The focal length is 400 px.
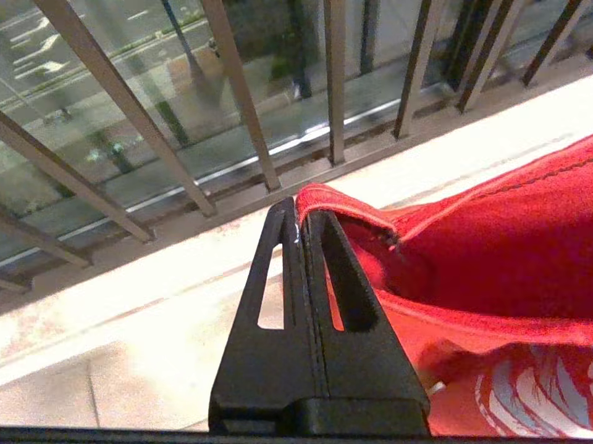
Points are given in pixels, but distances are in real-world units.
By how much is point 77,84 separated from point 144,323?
0.584m

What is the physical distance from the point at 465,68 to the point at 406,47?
129 mm

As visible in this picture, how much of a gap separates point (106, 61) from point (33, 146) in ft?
0.525

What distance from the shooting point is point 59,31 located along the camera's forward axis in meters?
0.384

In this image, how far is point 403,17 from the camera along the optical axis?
1.847 ft

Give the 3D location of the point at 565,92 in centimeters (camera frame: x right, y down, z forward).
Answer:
(50.6, -24.6, 79.9)

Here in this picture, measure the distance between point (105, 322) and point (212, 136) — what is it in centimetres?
42.6

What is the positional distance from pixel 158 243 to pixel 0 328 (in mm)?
352

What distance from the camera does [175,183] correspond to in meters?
0.696

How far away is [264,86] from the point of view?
1.890 feet

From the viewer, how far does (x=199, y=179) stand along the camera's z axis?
71.5cm

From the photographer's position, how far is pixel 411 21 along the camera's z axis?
1.887 ft

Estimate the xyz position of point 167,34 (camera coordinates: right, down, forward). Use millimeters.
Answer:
(-148, -215, 447)

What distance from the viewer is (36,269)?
2.344 ft

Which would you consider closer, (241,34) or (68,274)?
(241,34)

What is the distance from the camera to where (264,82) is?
56.9cm

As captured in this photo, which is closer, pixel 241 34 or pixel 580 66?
pixel 241 34

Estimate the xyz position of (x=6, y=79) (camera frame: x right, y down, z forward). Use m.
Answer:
(-0.319, -0.158, 0.415)

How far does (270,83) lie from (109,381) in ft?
2.508

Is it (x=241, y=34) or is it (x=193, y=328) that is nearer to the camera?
(x=241, y=34)

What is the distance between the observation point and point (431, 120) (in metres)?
0.741
